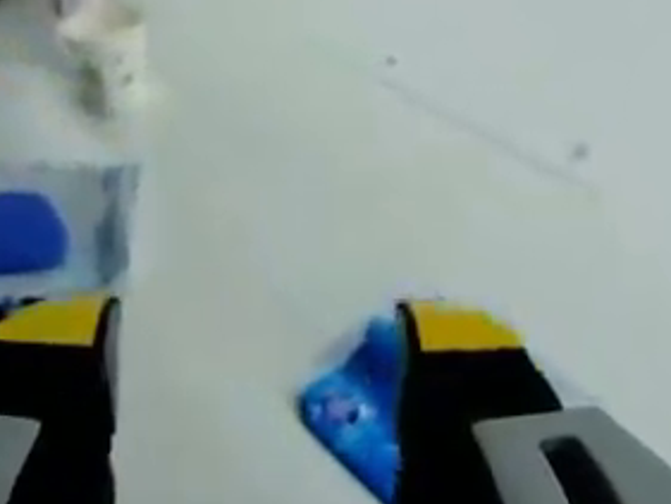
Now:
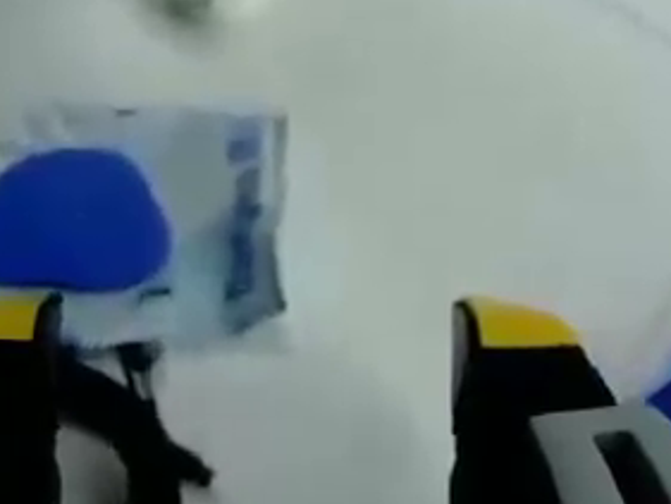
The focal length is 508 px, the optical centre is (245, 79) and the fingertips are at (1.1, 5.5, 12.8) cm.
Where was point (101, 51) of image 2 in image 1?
[34, 128]
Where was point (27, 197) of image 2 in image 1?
out of view
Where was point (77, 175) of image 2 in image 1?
[13, 208]
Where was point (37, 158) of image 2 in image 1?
out of view
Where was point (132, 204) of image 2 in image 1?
[44, 223]
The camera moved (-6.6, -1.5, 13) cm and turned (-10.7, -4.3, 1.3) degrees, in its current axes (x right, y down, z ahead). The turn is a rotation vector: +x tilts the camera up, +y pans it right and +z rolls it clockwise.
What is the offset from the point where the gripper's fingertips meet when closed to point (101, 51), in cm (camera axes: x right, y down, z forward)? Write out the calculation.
Same point in image 1: (34, 128)
Lens distortion: too large to triangulate
Estimated depth ~ 31.5 cm
Right of the camera ~ -9.2 cm
Down from the camera ~ -1.8 cm
Offset = (right, down, depth) - fingertips = (-9.2, -1.8, 31.5) - (1.1, 5.5, 12.8) = (-10.3, -7.3, 18.7) cm
If I closed now, would that point be between the fingertips? no
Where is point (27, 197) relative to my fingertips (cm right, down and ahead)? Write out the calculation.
Same point in image 1: out of view, so can't triangulate
Estimated depth ~ 22.7 cm
Right of the camera ~ -10.7 cm
Down from the camera ~ 5.7 cm
Offset = (right, down, depth) - fingertips = (-10.7, 5.7, 22.7) - (1.1, 5.5, 12.8) = (-11.8, 0.2, 9.9) cm
If I closed now, would that point be between the fingertips? no
